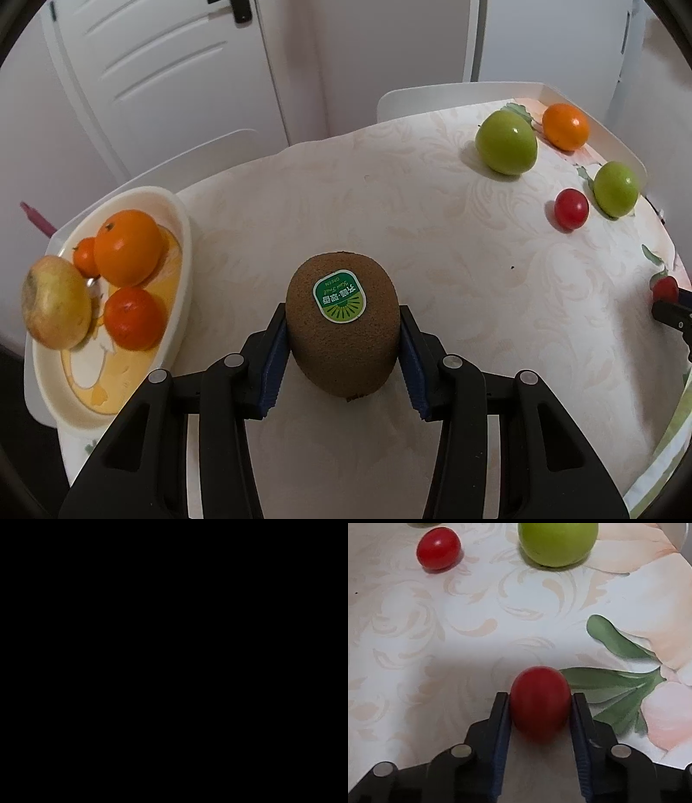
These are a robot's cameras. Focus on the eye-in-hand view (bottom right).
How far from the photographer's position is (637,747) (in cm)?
11.5

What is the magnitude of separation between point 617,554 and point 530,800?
0.536 feet

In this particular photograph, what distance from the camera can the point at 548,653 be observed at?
0.141m

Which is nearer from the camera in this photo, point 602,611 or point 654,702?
point 654,702

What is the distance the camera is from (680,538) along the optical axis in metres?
0.145

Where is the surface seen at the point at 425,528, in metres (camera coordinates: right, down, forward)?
(-0.088, -0.117, 0.200)

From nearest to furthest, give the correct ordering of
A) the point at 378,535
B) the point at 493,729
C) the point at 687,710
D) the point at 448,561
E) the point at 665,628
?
1. the point at 493,729
2. the point at 687,710
3. the point at 665,628
4. the point at 448,561
5. the point at 378,535

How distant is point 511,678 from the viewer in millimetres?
137

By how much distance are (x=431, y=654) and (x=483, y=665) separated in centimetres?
3.4

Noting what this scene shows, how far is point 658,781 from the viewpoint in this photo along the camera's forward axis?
63 mm

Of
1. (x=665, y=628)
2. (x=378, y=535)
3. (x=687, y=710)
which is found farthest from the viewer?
(x=378, y=535)

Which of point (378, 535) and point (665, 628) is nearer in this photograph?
point (665, 628)

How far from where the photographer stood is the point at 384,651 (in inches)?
5.96

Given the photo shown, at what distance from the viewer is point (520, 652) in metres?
0.143

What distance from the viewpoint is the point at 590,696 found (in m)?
0.129

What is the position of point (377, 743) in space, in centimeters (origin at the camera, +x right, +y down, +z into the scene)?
(-8.1, 4.7, 12.8)

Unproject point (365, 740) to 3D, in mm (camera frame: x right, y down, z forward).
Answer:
(-91, 47, 129)

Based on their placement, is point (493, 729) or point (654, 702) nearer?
point (493, 729)

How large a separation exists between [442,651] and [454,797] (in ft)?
0.321

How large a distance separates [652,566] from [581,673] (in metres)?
0.095

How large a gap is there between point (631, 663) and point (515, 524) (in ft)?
0.461

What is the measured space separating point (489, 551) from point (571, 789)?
163mm

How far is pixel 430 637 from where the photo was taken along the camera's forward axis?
0.152 meters
